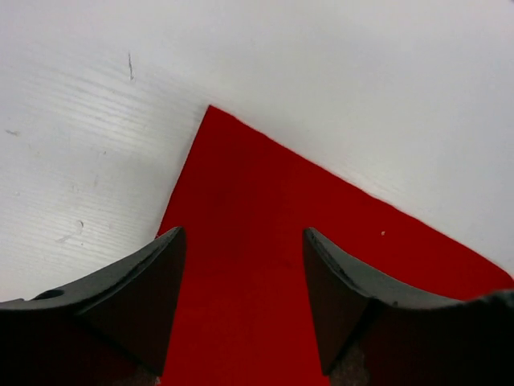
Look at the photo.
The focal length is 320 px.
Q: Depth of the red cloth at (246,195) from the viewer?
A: 9.7 inches
